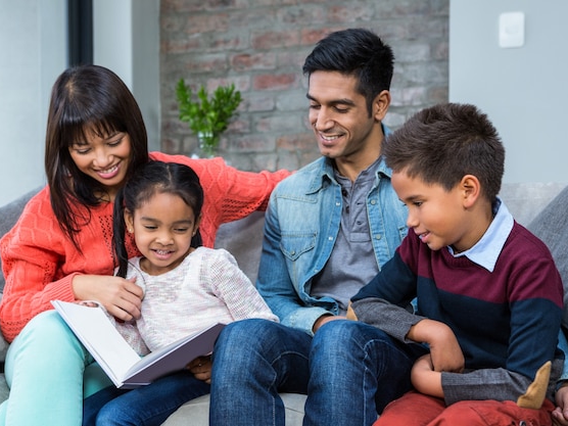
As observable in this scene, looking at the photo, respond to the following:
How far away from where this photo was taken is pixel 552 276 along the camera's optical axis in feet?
4.30

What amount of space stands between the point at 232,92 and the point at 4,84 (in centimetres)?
96

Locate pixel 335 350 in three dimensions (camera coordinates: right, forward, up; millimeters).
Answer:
(87, 1335, -233)

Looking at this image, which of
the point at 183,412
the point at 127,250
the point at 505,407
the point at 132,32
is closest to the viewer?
the point at 505,407

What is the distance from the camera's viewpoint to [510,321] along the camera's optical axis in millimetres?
1353

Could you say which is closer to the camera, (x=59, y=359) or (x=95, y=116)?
(x=59, y=359)

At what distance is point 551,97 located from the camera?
300cm

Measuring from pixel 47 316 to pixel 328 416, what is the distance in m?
0.60

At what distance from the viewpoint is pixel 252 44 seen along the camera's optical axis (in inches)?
140

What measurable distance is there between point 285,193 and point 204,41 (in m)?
1.95

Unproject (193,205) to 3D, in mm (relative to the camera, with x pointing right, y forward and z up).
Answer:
(-190, 1661, 15)

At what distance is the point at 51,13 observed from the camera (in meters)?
3.30

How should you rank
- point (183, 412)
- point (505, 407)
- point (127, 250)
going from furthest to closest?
1. point (127, 250)
2. point (183, 412)
3. point (505, 407)

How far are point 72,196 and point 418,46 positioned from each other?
6.63 ft

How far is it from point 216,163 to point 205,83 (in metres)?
1.76

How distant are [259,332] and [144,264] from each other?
44 centimetres

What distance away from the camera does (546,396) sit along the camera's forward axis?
1.35 meters

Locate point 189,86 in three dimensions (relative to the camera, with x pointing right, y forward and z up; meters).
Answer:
(-0.44, 3.65, 0.59)

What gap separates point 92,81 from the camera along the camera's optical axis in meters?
1.74

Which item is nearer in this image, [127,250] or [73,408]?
[73,408]

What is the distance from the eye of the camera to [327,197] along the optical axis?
6.05ft

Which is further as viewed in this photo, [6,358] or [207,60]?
[207,60]

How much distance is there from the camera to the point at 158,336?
63.3 inches
